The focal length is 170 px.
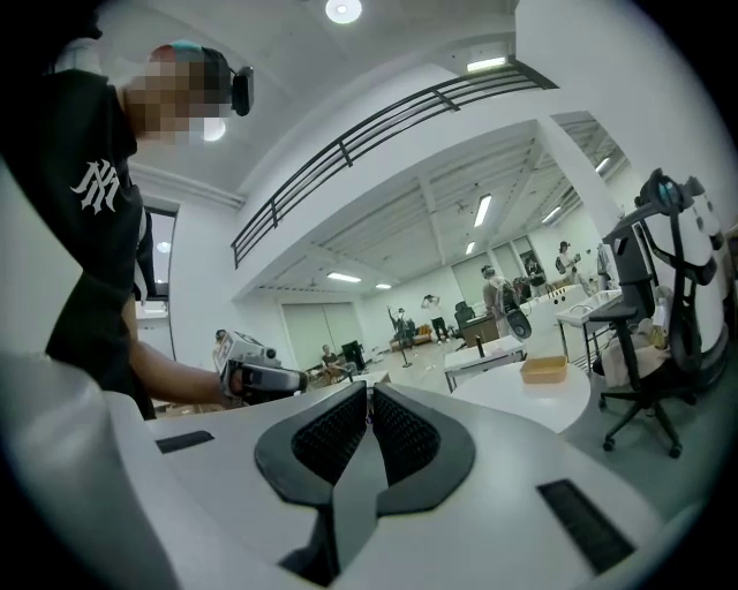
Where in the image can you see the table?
(525, 399)

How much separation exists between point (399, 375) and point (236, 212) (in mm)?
5691

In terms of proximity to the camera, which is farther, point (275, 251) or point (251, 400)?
point (275, 251)

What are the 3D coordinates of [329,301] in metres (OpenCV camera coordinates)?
(-1.327, 0.078, 5.546)

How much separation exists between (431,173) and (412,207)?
69.8 cm

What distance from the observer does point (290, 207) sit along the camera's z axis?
2428mm

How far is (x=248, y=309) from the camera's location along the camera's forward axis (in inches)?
128.72

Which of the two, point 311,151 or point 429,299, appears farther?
point 429,299

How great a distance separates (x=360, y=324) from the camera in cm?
648.1

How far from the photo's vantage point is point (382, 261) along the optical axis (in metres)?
4.478

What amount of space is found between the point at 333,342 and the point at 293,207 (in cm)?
406.7

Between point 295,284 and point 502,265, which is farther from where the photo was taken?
point 502,265

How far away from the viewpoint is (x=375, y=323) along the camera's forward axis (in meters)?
6.273

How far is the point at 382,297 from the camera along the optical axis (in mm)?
6197

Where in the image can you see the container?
(544, 370)

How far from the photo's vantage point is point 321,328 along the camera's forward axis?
506.8 centimetres

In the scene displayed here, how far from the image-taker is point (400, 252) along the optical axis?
4306mm

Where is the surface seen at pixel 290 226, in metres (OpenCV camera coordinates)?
(-1.108, -1.002, 2.186)

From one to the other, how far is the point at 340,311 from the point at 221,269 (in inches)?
152.51
